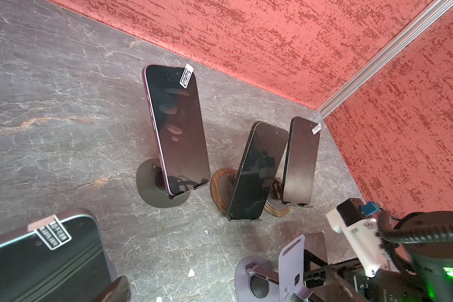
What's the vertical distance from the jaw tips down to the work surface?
18.6 centimeters.
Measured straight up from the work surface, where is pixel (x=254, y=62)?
4.7 centimeters.
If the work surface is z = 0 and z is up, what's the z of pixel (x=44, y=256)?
13.0 centimeters.
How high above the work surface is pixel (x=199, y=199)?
0.0 centimeters.
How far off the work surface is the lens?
28.0 centimeters.
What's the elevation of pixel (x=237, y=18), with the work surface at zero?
11.8 centimeters.
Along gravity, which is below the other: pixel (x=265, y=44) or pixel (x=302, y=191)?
Pixel (x=302, y=191).
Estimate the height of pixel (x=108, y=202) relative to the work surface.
0.0 centimeters.
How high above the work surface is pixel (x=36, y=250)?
13.6 centimeters.
